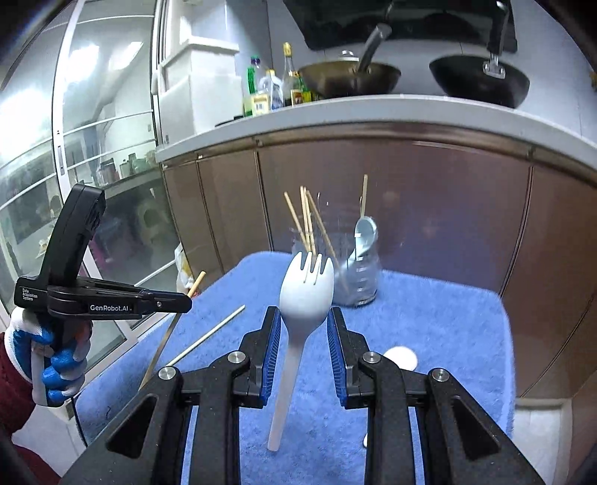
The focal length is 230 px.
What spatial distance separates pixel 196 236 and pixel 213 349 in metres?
0.580

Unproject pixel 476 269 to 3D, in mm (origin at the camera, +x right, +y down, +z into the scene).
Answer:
(327, 29, 346)

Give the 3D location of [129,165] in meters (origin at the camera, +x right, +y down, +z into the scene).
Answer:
(-0.818, -0.417, 0.792)

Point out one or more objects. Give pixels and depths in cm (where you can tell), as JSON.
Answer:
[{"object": "white spork", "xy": [306, 289], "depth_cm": 12.1}, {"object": "glass door", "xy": [93, 149]}, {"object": "pale counter", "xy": [335, 111], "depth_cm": 34.7}]

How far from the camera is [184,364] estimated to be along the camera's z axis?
288mm

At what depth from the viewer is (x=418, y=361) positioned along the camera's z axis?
0.257 meters

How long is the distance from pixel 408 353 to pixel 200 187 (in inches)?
27.34

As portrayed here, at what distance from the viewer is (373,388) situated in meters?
0.065

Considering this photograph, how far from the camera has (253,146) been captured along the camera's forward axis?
0.482 meters

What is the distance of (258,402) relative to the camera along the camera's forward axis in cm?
6.2

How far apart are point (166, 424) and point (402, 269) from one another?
458mm

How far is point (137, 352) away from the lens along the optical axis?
11.89 inches

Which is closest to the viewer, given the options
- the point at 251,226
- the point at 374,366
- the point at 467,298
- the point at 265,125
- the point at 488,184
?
the point at 374,366

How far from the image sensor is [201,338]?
335 millimetres

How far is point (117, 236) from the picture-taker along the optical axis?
2.702ft

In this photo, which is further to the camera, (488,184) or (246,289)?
(246,289)

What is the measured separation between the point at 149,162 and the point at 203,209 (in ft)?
1.815

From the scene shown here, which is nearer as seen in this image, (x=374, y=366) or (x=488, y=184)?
(x=374, y=366)
